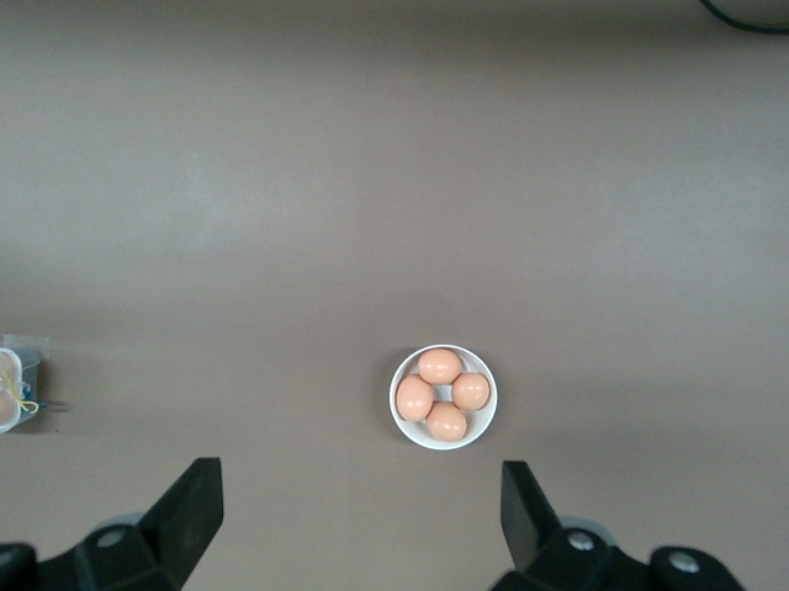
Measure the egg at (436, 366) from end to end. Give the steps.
Physical size ≈ 4.8 cm
Edge pixels: (418, 366), (461, 366)
Apparent size = 461 - 418 = 43 px
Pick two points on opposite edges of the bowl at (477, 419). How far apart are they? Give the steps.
Physical size ≈ 11.8 cm
Edge pixels: (390, 397), (496, 397)
Apparent size = 496 - 390 = 106 px
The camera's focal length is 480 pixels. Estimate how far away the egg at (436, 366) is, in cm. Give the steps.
Depth = focal length · physical size / apparent size = 480 · 4.8 / 43 = 53.6 cm
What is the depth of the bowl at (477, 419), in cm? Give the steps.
Depth = focal length · physical size / apparent size = 480 · 11.8 / 106 = 53.4 cm
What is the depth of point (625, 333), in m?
0.560
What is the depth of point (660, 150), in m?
0.549
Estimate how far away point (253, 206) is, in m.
0.568
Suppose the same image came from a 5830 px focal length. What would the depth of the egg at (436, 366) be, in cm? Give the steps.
Depth = focal length · physical size / apparent size = 5830 · 4.8 / 43 = 650.8 cm
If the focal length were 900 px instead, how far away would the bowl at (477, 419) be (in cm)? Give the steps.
Depth = focal length · physical size / apparent size = 900 · 11.8 / 106 = 100.2 cm
